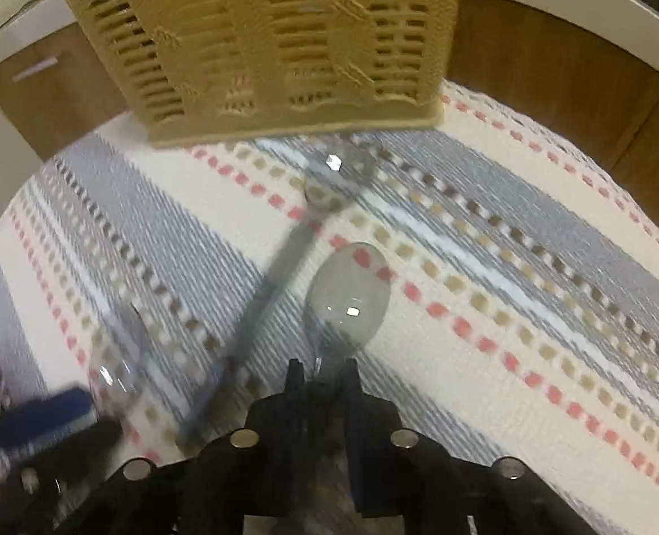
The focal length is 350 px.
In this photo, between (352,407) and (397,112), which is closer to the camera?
(352,407)

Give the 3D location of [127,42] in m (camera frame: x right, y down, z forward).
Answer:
(-0.100, -0.115, 0.125)

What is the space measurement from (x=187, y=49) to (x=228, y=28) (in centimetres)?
2.5

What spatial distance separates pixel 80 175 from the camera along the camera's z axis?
198 mm

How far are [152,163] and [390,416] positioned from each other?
197 mm

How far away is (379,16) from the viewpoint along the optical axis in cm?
12.1

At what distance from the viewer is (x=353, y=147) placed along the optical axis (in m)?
0.180

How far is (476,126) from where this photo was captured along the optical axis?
182 mm

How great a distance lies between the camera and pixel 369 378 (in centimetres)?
12.8

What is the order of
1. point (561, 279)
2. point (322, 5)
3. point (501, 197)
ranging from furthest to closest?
point (501, 197) > point (561, 279) > point (322, 5)

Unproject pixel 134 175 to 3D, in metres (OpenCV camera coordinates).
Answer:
(-0.122, -0.060, 0.190)

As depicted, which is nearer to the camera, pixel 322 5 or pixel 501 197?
pixel 322 5

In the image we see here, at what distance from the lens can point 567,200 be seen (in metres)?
0.155

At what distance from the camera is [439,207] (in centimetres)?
15.9

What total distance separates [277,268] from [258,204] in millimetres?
39

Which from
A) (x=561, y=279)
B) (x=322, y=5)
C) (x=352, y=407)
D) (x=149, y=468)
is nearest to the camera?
(x=149, y=468)

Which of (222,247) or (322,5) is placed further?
(222,247)

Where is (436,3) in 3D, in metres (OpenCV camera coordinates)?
(0.046, -0.116, 0.113)

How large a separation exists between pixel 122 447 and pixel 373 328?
0.124 metres

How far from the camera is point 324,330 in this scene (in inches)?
5.40

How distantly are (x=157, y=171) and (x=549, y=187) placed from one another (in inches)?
8.92

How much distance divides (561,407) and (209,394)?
14.7 cm

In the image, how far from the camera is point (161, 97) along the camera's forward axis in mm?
162
